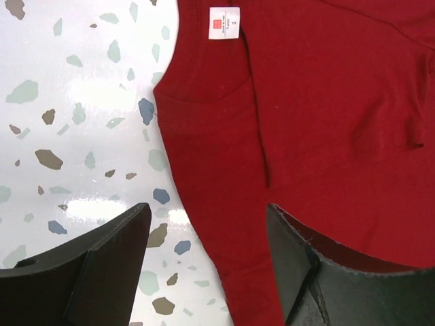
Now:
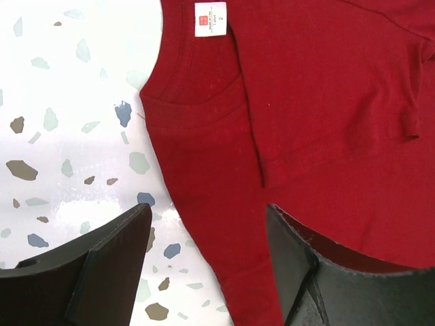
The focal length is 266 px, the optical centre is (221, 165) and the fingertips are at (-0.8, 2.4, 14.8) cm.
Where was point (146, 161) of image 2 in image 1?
[164, 159]
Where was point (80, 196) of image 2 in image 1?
[100, 188]
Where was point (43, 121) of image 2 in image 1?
[72, 115]
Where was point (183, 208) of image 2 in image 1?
[190, 205]
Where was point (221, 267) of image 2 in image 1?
[223, 264]
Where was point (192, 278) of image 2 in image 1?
[199, 275]
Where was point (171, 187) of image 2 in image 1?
[179, 184]
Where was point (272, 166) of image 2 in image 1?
[277, 167]
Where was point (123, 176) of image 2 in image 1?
[141, 172]
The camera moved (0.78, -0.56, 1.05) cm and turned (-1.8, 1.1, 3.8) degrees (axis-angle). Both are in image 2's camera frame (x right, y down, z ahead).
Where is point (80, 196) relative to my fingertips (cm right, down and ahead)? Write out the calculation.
Match in image 1: (100, 188)
Lens distortion: small
Without the rotation = (100, 188) rotated by (1.8, -1.1, -3.8) degrees = (96, 188)
Shift in x = 96 - 80 = 16 px
Pixels from centre = 96 - 221 = -125 px
Depth = (focal length · move right - pixels from centre · move ahead) / shift = (266 · 0.78 - (-125) · 1.05) / 16 = (207.48 - (-131.25)) / 16 = 338.73 / 16 = 21.2 cm
Right of the camera = (x - centre x) · depth / focal length = (80 - 221) · 21.2 / 266 = -11.2 cm
Down from the camera = (y - centre y) · depth / focal length = (196 - 165) · 21.2 / 266 = 2.5 cm
Offset = (right, down, depth) - fingertips = (-11.2, 2.5, 21.2) - (-0.8, 2.4, 14.8) = (-10.4, 0.1, 6.4) cm
Between the fingers? no
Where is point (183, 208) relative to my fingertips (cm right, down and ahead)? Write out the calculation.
Match in image 1: (190, 205)
Lens distortion: small
Without the rotation = (190, 205) rotated by (1.8, -1.1, -3.8) degrees = (187, 199)
Shift in y = 199 - 208 = -9 px, too small to triangulate
Depth ≈ 22.8 cm
Right of the camera = (x - centre x) · depth / focal length = (183 - 221) · 22.8 / 266 = -3.3 cm
Down from the camera = (y - centre y) · depth / focal length = (208 - 165) · 22.8 / 266 = 3.7 cm
Offset = (right, down, depth) - fingertips = (-3.3, 3.7, 22.8) - (-0.8, 2.4, 14.8) = (-2.5, 1.3, 8.0) cm
Between the fingers? no
